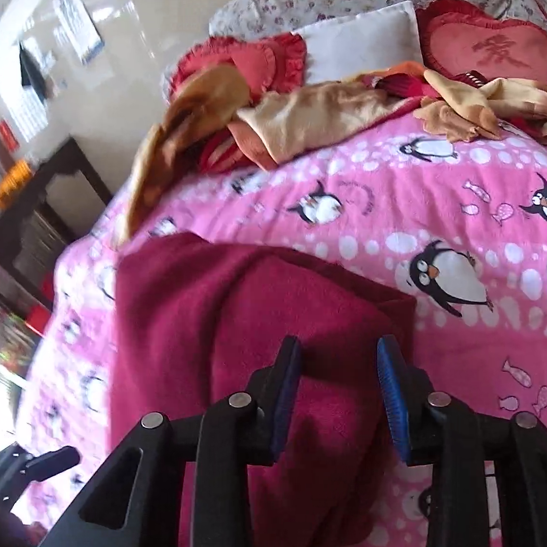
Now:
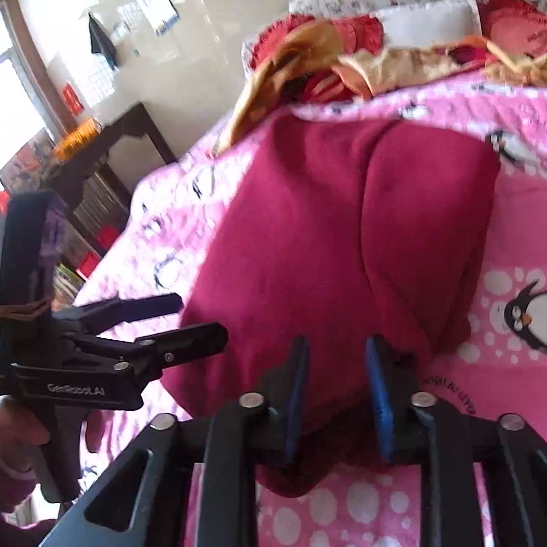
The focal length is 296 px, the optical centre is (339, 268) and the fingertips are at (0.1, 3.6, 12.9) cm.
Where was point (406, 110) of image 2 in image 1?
[309, 203]
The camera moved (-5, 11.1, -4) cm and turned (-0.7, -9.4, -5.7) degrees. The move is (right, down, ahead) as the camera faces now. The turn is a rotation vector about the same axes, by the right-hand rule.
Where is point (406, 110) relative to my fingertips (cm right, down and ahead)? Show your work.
Same point in image 1: (309, 203)
Lens distortion: too large to triangulate
Depth ≈ 27.5 cm
Right of the camera ≈ 7.1 cm
Down from the camera ≈ -16.7 cm
Offset = (right, down, depth) − fingertips = (7.1, -16.7, 27.5) − (0.1, 3.6, 12.9) = (7.0, -20.3, 14.6) cm
Would the fingertips close on that exact spot? no
